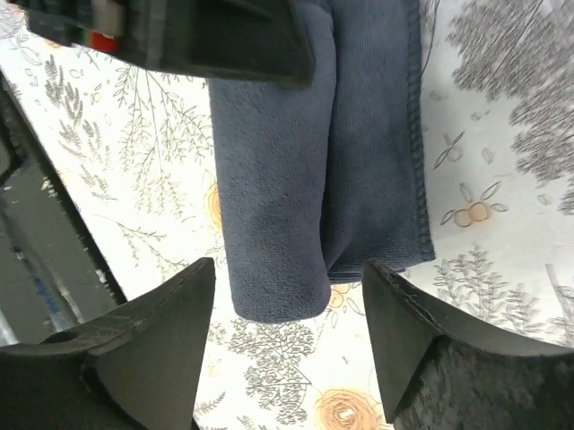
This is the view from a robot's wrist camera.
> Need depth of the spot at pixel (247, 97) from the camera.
~16.4 cm
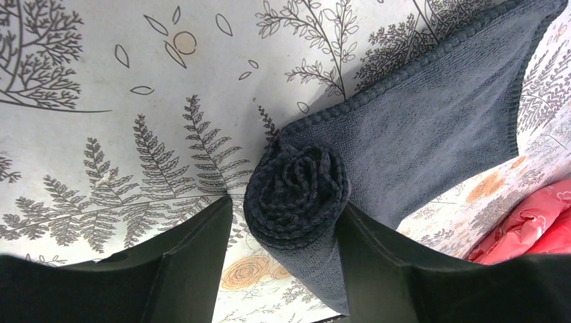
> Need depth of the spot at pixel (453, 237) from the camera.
~41.4 cm
